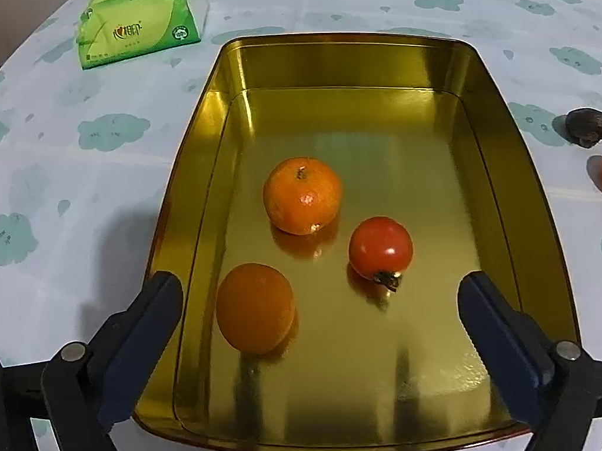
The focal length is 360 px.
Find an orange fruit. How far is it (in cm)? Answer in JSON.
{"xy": [301, 190], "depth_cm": 17.7}
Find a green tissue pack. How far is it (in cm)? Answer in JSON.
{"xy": [157, 12], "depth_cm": 28.7}
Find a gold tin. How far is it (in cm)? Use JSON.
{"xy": [376, 376], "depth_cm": 14.9}
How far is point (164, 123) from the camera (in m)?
0.26
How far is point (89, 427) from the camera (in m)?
0.04
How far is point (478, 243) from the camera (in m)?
0.19
